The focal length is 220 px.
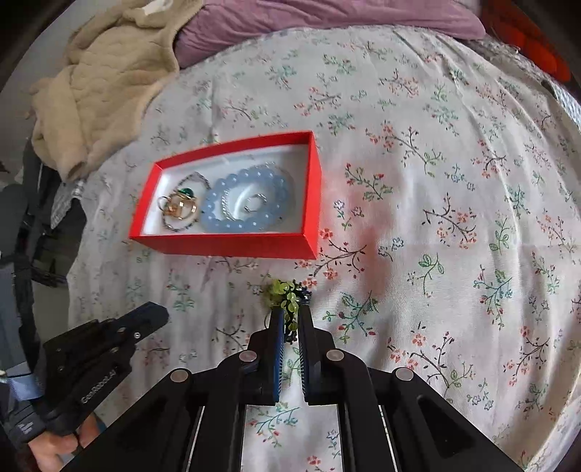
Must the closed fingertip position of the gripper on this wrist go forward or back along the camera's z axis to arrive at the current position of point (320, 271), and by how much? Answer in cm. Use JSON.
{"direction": "forward", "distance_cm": 5.4}

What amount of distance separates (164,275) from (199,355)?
97mm

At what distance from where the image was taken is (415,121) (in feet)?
0.61

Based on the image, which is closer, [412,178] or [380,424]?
[380,424]

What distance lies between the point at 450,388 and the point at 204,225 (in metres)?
0.24

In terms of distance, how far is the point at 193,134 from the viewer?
283 millimetres

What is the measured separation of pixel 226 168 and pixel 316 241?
0.356ft

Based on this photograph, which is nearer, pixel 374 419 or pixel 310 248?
pixel 374 419

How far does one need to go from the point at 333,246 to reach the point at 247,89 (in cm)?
25.7

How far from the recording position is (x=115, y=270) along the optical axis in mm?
255

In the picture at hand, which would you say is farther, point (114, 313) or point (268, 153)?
point (114, 313)

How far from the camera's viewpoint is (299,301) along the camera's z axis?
0.562 feet

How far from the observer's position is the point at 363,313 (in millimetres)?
157

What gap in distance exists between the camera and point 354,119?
0.21m

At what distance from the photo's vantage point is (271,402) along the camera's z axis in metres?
0.07

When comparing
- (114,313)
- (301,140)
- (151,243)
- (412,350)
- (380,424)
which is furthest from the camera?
(114,313)

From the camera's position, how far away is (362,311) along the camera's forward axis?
0.521 feet

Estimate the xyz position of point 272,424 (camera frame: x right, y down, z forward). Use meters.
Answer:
(-0.016, 0.140, 0.147)

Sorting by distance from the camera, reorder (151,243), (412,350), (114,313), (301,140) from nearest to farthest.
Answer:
(412,350) → (301,140) → (151,243) → (114,313)

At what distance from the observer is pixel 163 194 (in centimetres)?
21.0

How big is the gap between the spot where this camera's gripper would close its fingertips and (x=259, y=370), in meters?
0.06

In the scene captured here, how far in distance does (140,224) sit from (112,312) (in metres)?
0.15

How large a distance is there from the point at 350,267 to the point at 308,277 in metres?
0.04

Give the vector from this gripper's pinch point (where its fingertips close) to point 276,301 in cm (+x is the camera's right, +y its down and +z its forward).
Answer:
(-1.3, 0.1, 5.0)

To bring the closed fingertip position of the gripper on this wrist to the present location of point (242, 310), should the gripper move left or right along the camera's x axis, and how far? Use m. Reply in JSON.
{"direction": "left", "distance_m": 0.044}

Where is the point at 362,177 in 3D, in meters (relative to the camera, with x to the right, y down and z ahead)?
(0.067, -0.073, 0.194)

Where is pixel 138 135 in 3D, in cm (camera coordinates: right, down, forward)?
(-29.9, -23.6, 31.6)
